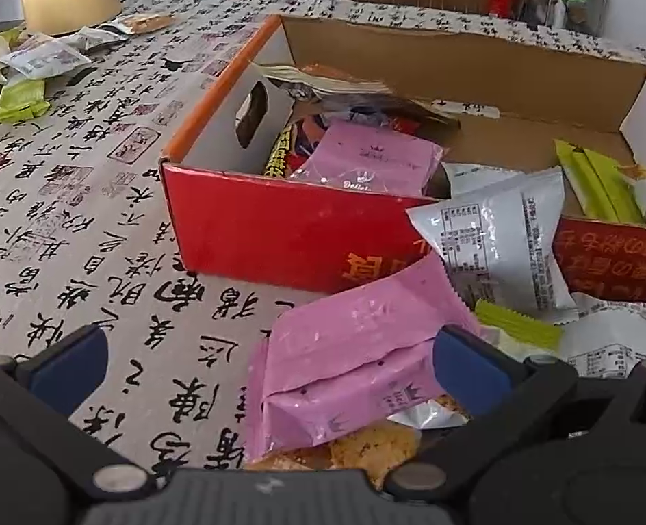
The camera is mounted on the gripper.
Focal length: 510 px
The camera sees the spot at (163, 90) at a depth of 42.6 cm.
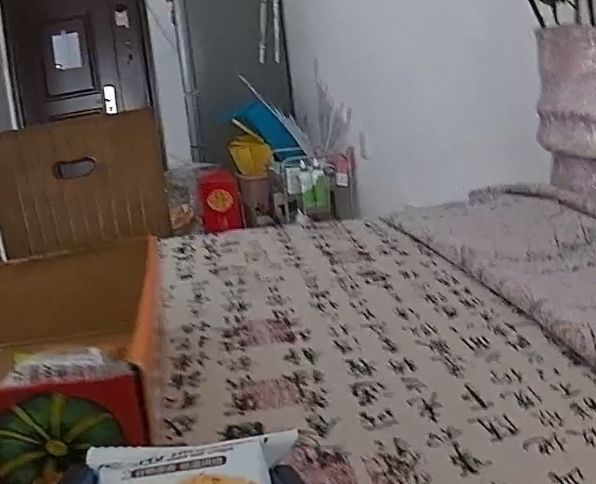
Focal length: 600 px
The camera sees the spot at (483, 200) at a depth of 74.7 cm.
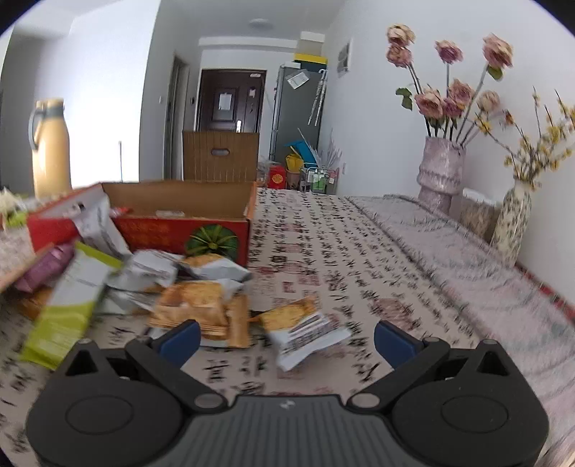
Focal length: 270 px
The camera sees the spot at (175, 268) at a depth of 23.6 cm.
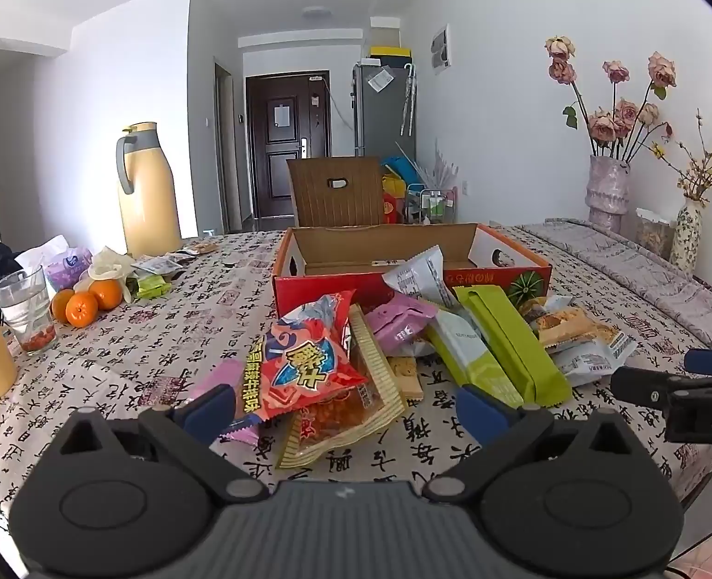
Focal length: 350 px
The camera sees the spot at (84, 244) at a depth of 255.4 cm.
